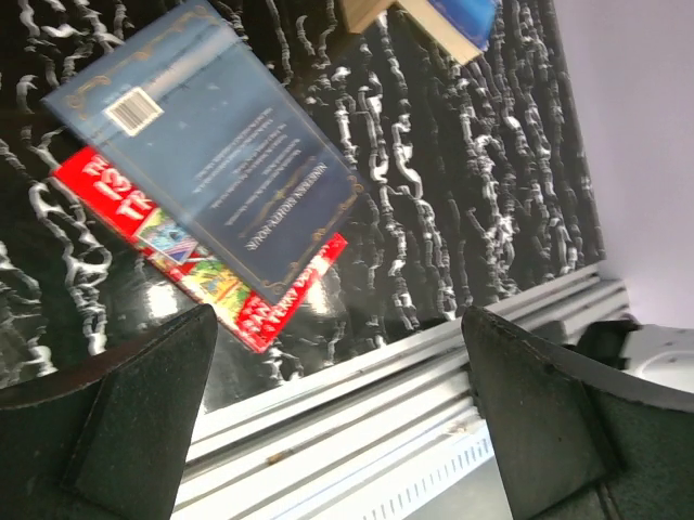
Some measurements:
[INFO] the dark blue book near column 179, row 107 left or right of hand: Left
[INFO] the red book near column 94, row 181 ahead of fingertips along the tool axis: 15.0 cm
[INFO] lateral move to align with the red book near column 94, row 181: 17.6 cm to the left
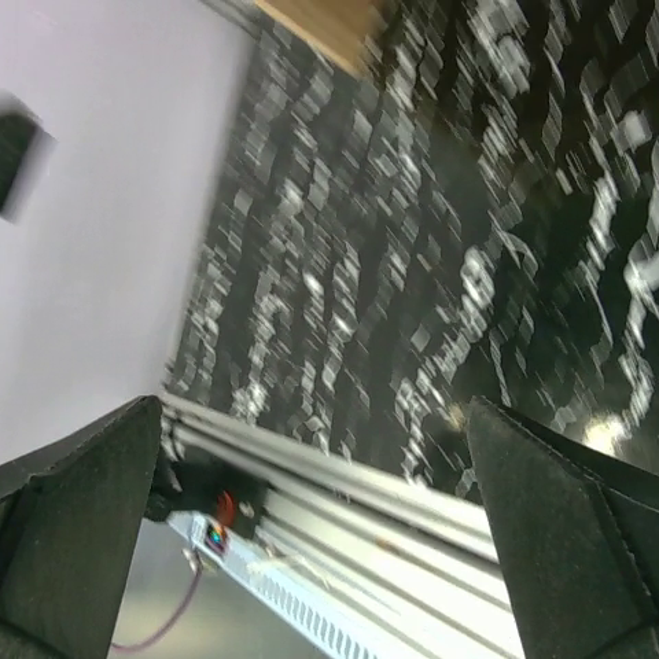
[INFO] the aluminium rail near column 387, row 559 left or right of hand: Right
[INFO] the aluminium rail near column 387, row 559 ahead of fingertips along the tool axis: 6.8 cm
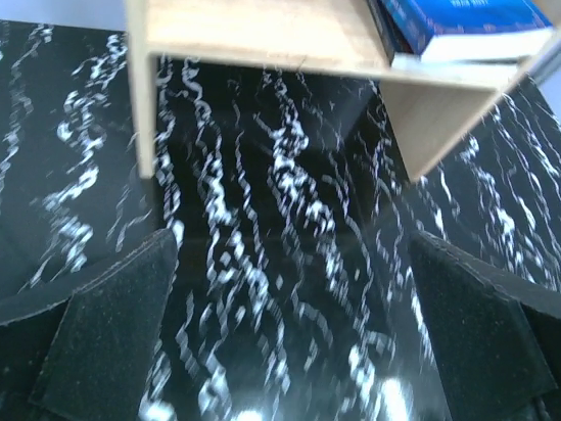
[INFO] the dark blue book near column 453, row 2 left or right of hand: Right
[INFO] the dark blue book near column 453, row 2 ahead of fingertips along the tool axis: 29.0 cm
